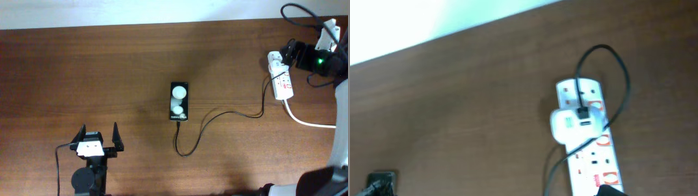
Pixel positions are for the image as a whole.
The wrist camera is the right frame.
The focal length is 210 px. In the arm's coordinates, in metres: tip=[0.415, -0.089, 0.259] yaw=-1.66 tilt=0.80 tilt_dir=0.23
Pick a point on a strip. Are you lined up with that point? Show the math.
Strip: at (593, 165)
Spot straight below the gripper: (547, 188)
Gap right in the picture ≈ 0.069 m
Gap up in the picture ≈ 0.032 m
Picture right, in the arm's axes = (cos(yaw), sin(yaw)) = (cos(-1.66), sin(-1.66)) = (-0.089, -0.996)
Picture up, in the arm's axes = (-sin(yaw), cos(yaw)) = (0.996, -0.089)
Move = gap right × picture right + gap up × picture up = 0.069 × (-0.089, -0.996) + 0.032 × (0.996, -0.089) = (0.026, -0.072) m
Goal = tip + move = (0.415, -0.089) + (0.026, -0.072) = (0.441, -0.161) m
Distance to move = √(0.026² + (-0.072)²) = 0.077 m
Lined up (within 0.02 m)? 0.077 ≥ 0.02, so no
